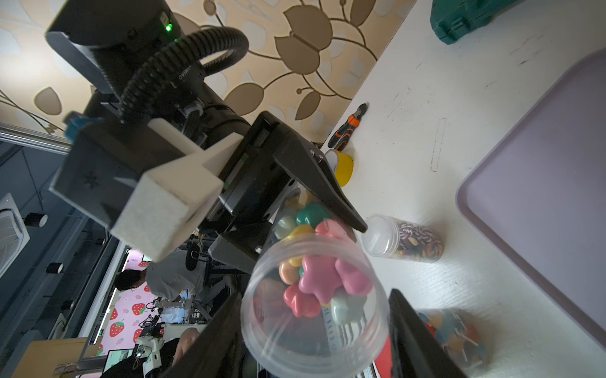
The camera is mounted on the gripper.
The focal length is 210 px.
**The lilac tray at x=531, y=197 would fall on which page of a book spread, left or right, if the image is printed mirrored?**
left

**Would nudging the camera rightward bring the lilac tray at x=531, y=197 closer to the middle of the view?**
yes

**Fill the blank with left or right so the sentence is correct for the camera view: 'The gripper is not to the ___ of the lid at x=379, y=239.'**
right

